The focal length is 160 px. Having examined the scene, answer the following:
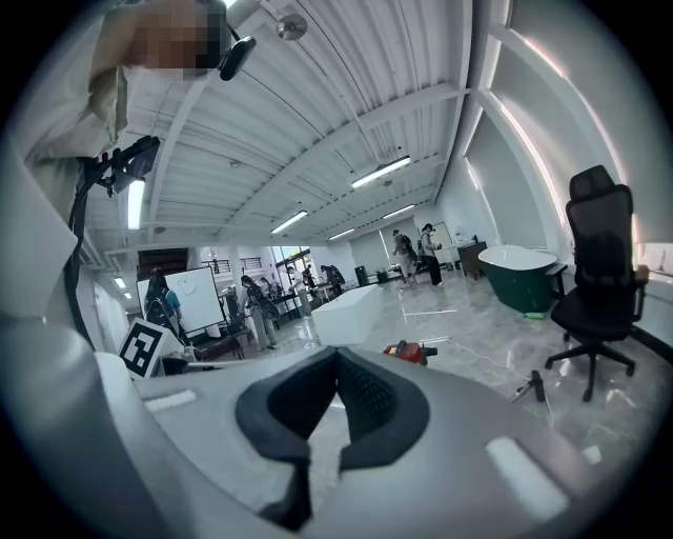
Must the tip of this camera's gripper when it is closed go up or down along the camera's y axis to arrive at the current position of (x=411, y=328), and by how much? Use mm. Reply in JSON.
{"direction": "down", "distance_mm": 786}

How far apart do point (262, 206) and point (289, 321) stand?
3.364 metres

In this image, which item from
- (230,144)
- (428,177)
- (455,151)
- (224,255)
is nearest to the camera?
(230,144)

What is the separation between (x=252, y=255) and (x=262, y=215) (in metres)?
1.719

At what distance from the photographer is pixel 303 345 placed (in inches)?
100.92

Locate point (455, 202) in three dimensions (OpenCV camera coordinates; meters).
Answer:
(3.255, -1.806, 3.573)

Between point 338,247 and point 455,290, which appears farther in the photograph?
point 338,247

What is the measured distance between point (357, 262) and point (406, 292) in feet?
6.064

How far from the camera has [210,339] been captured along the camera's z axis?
317.6 cm

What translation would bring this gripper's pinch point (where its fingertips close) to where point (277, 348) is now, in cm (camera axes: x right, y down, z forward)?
(-112.8, 146.6, 258.3)

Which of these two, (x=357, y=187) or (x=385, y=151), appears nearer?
(x=385, y=151)

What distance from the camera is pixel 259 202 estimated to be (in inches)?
105.04

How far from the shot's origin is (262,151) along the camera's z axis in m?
1.831

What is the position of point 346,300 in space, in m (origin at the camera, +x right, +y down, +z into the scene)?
(0.150, 0.532, 2.571)

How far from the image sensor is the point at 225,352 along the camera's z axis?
2.872 meters

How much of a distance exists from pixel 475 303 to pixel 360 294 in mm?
1870

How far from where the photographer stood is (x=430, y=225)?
3608 mm

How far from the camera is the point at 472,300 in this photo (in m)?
2.027

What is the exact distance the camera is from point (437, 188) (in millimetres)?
4189

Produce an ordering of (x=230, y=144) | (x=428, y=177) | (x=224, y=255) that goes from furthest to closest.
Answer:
(x=224, y=255), (x=428, y=177), (x=230, y=144)

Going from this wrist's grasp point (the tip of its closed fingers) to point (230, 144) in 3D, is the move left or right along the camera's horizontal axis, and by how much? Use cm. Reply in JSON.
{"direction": "left", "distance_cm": 137.5}

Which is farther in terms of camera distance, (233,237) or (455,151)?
(233,237)

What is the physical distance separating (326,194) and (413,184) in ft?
8.877

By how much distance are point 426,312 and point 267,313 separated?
290.7 centimetres

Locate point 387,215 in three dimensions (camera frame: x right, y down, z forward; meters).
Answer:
(1.608, -1.702, 4.810)

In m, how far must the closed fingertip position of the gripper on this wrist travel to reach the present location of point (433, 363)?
1.591

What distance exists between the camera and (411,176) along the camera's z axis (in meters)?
3.655
